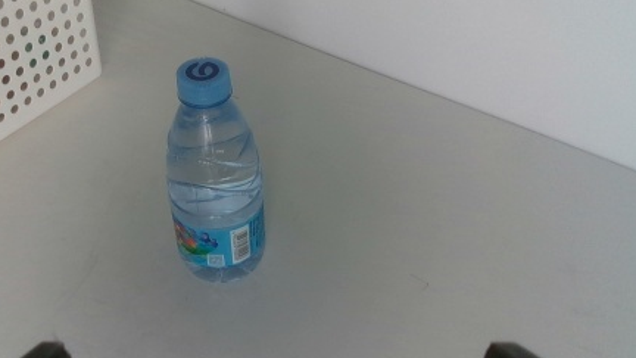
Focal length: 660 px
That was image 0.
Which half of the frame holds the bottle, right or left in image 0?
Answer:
Left
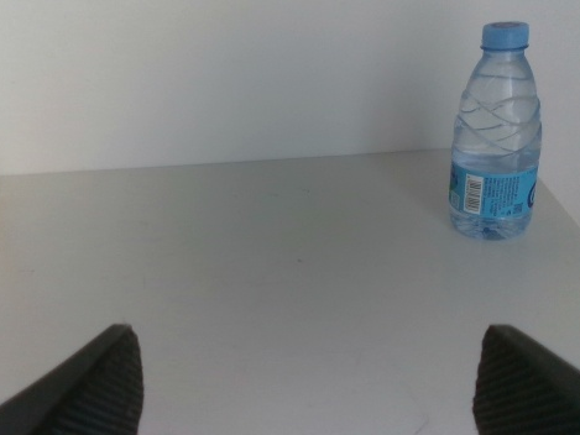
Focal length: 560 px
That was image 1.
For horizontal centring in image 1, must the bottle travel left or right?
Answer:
Left
